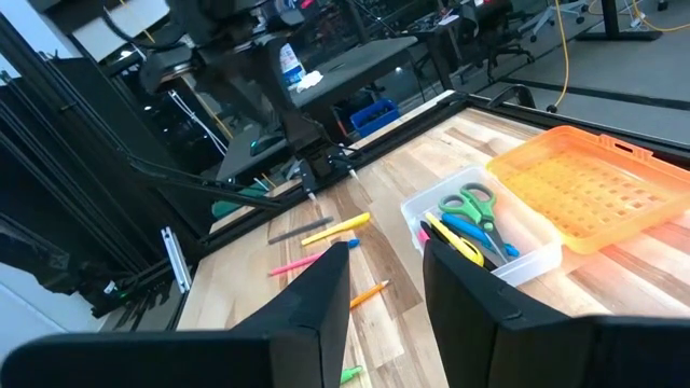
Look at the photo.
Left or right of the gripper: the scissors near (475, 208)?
That's right.
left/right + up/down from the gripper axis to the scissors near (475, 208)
The gripper should go 0.153 m to the right and 0.126 m down.
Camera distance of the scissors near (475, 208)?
About 0.463 m from the camera.
